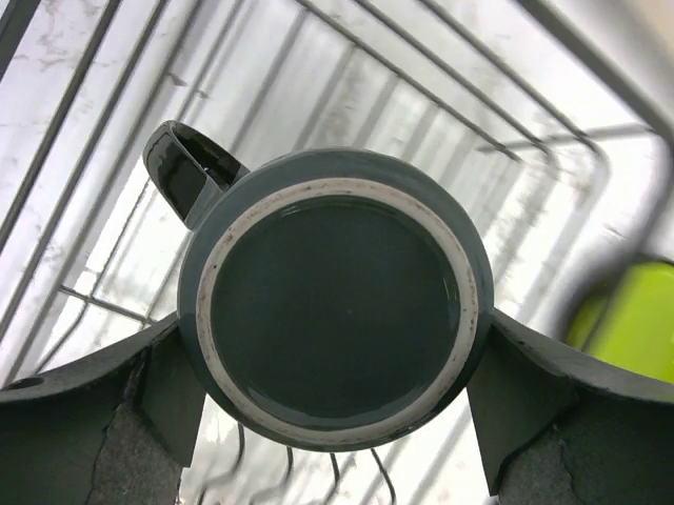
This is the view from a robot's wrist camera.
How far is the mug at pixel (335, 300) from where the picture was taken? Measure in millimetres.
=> 102 mm.
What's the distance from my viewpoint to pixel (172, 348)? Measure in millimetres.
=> 104 mm.
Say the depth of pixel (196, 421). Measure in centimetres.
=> 11.9 cm.
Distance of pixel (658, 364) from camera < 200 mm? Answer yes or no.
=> No.
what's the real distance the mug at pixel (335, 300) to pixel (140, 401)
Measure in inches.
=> 1.9 in.
